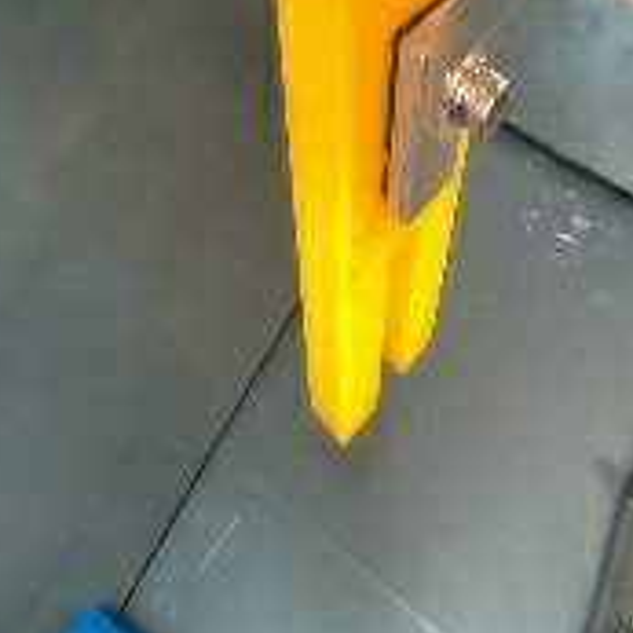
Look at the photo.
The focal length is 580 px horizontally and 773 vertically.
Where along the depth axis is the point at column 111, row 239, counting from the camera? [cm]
29.0 cm

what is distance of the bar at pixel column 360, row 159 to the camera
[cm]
14.0 cm

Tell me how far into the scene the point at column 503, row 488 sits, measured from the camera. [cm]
32.5 cm

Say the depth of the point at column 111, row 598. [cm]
30.2 cm

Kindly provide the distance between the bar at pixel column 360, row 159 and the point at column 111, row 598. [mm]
240 mm

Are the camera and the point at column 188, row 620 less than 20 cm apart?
no

